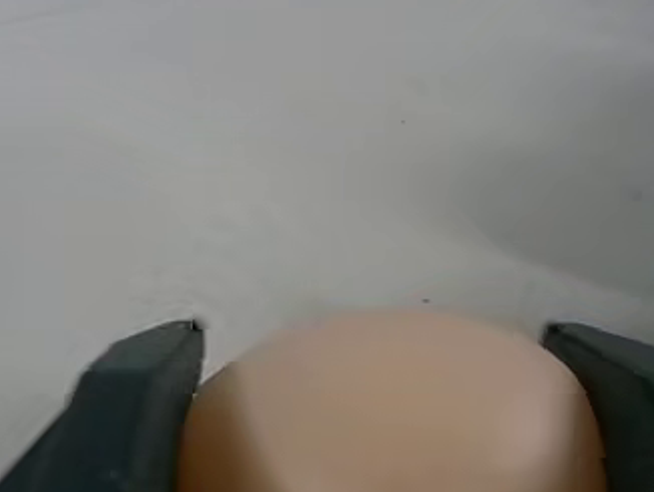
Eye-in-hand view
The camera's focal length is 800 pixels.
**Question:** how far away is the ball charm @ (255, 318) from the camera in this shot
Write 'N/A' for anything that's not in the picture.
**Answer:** N/A

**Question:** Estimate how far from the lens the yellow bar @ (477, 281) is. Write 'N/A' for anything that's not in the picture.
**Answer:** N/A

